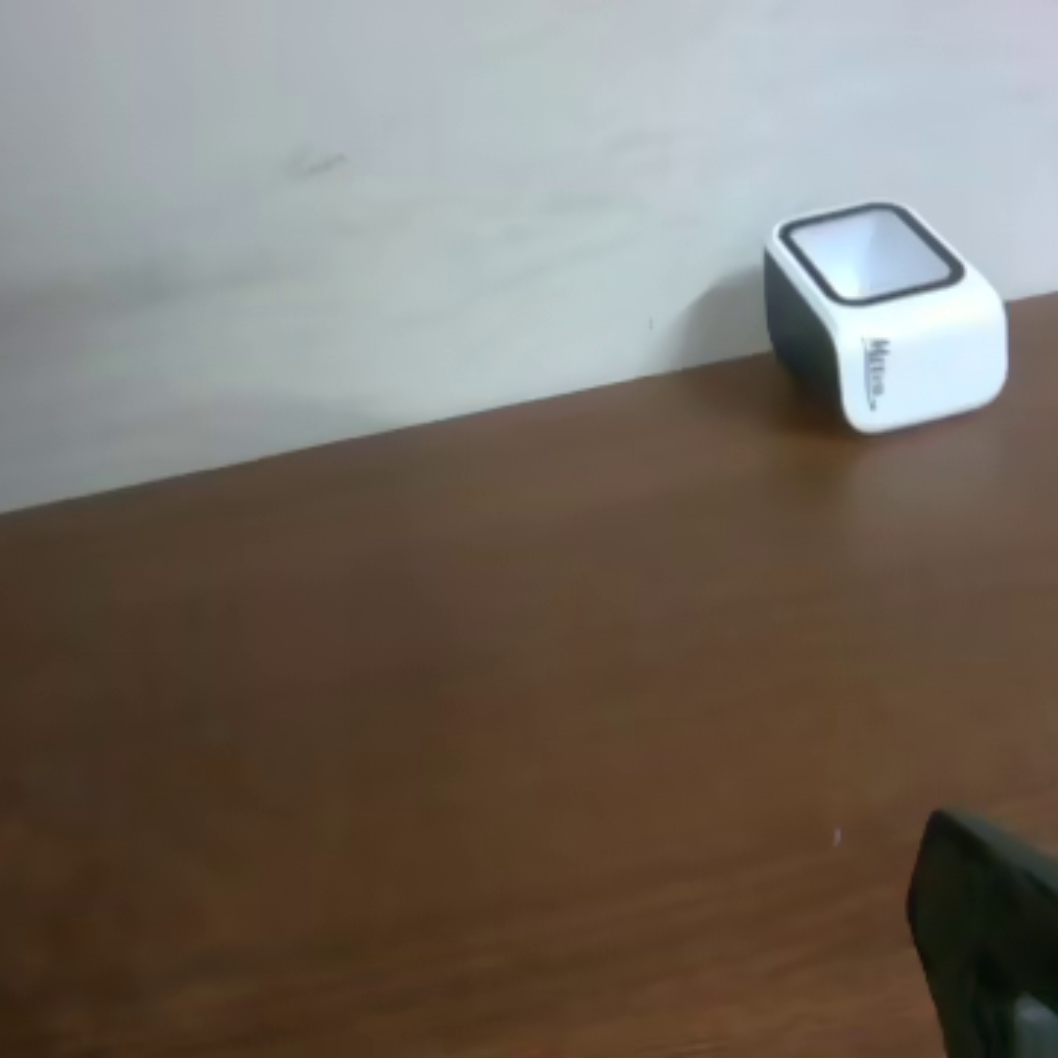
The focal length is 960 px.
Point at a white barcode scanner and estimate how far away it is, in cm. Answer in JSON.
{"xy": [883, 312], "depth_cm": 48.3}
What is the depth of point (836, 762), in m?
0.321
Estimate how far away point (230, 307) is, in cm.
59.4
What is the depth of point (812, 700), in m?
0.349
